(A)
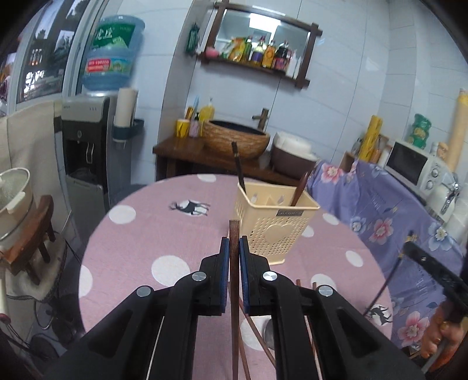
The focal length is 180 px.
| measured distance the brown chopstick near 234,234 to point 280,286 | 6 centimetres. |
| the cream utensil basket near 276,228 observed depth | 29 centimetres. |
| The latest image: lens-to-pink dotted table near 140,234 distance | 34 centimetres. |
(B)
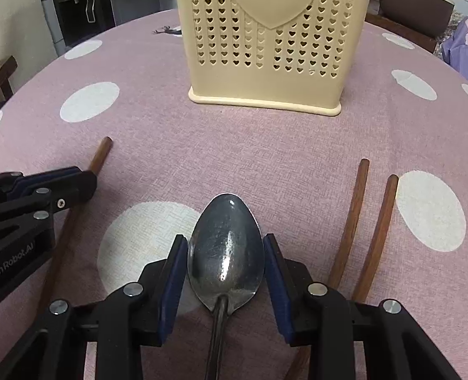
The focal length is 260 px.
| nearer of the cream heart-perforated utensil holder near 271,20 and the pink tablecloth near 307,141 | The cream heart-perforated utensil holder. |
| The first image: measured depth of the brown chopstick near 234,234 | 12 centimetres. |
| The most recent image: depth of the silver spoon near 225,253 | 11 centimetres. |
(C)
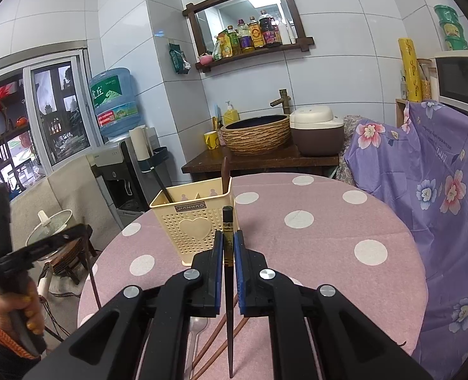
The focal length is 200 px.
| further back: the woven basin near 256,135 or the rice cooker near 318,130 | The woven basin. |
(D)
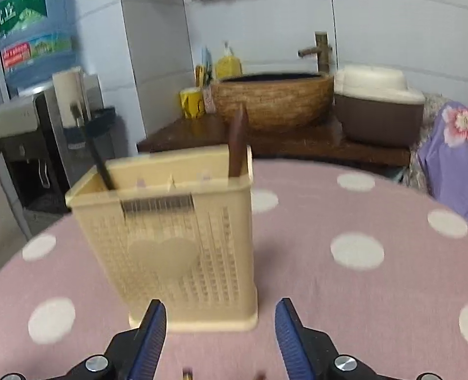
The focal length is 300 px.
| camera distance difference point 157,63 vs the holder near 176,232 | 77 centimetres. |
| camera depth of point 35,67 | 73 centimetres. |
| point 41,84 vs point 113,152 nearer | Point 41,84. |
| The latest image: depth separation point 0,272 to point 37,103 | 32 centimetres. |
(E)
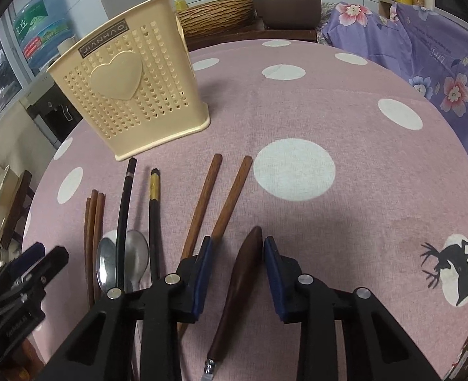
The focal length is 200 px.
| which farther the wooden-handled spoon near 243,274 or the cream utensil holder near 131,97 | The cream utensil holder. |
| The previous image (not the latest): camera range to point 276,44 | 106 centimetres. |
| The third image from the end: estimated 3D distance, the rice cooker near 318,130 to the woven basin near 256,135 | 28 centimetres. |
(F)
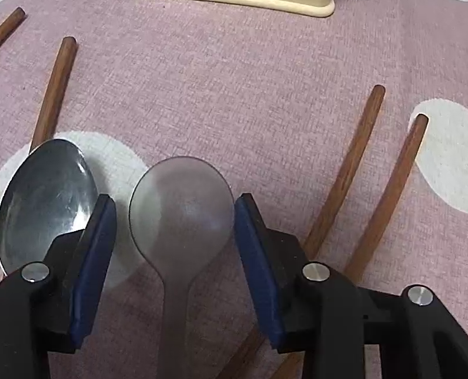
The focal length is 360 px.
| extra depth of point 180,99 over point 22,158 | 2 centimetres. |
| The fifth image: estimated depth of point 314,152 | 17 centimetres. |
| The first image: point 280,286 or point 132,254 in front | Point 280,286. |
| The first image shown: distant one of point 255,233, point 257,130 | Point 257,130. |
